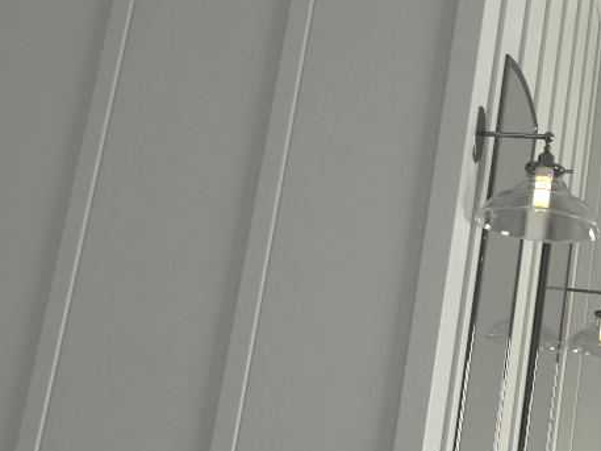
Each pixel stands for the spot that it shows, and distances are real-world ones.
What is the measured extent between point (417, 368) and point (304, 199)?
395 mm

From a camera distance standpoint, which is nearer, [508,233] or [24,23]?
[508,233]

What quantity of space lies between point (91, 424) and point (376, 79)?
0.85 m

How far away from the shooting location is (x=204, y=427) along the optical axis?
2129mm

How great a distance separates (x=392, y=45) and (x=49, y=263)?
81 cm

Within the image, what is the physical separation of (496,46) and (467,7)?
0.56 ft

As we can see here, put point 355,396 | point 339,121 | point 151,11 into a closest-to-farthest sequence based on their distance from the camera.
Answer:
point 355,396
point 339,121
point 151,11

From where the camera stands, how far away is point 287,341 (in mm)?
2122

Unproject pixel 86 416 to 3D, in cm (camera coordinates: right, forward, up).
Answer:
(-41, 221, -36)

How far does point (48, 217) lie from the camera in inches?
93.0

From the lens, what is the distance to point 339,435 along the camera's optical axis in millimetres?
2044

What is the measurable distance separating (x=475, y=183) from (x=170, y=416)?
2.39 feet

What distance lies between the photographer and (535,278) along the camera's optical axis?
292cm

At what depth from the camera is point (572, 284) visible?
3595mm

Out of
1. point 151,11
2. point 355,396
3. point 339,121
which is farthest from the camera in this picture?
point 151,11

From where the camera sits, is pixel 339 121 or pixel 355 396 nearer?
pixel 355 396

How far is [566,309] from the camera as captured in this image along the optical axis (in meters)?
3.58

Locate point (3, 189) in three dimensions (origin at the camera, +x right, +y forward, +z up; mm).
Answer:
(-617, 2415, 74)

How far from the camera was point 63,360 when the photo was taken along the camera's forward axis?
2261mm

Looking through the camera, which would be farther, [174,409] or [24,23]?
[24,23]

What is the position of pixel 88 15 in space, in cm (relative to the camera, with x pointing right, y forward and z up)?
(-45, 246, 45)

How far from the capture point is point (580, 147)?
3.61 meters

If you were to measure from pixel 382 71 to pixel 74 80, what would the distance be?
667 mm
